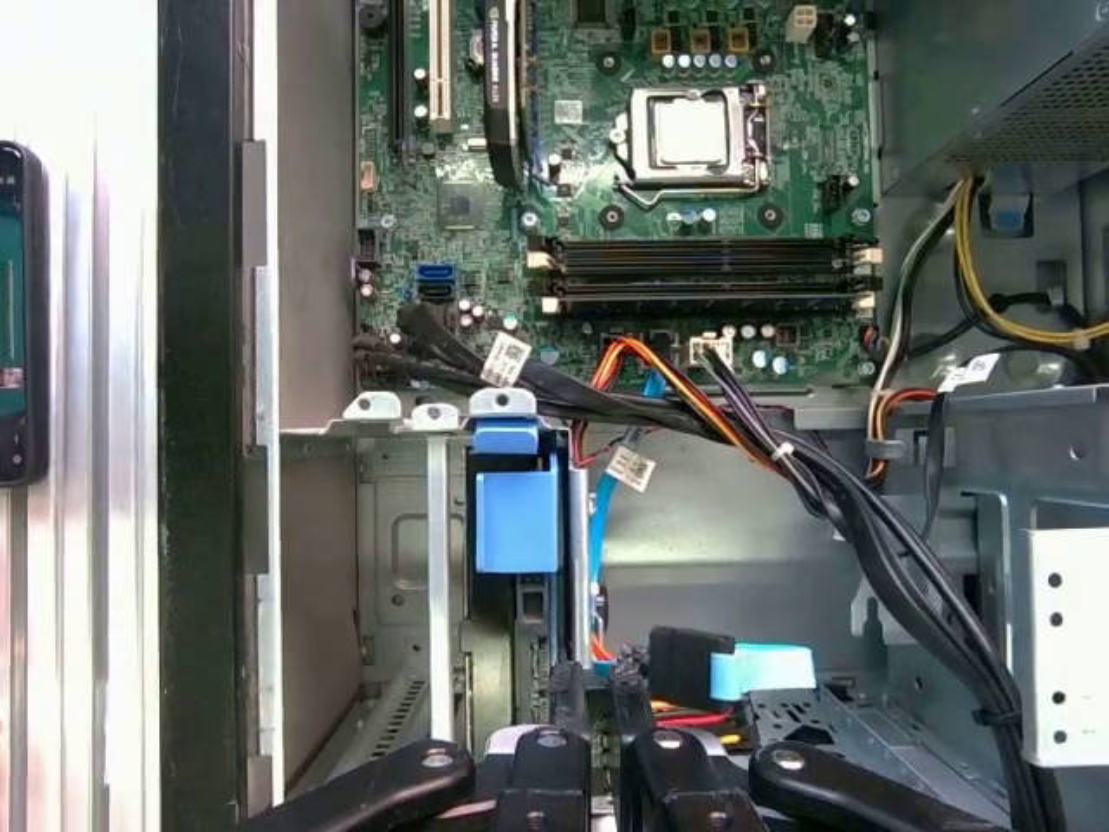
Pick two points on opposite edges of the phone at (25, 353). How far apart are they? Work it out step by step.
Physical span ≈ 16.3 cm
Endpoints: (25, 148), (25, 484)
Span in pixels = 484 − 148 = 336 px
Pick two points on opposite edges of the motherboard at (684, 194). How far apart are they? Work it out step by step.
Physical span ≈ 24.3 cm
Endpoints: (359, 194), (872, 194)
Span in pixels = 872 − 359 = 513 px
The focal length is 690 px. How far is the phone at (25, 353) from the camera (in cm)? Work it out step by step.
Depth = focal length × physical span ÷ span in pixels = 690 × 16.3 ÷ 336 = 33.5 cm
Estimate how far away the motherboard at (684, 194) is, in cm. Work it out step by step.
Depth = focal length × physical span ÷ span in pixels = 690 × 24.3 ÷ 513 = 32.7 cm
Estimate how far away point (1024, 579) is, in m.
0.177
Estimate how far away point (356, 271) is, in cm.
30.9
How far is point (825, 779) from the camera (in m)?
0.102
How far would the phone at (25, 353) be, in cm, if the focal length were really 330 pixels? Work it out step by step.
Depth = focal length × physical span ÷ span in pixels = 330 × 16.3 ÷ 336 = 16.0 cm
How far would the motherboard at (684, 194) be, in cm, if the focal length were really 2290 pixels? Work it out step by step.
Depth = focal length × physical span ÷ span in pixels = 2290 × 24.3 ÷ 513 = 108.5 cm
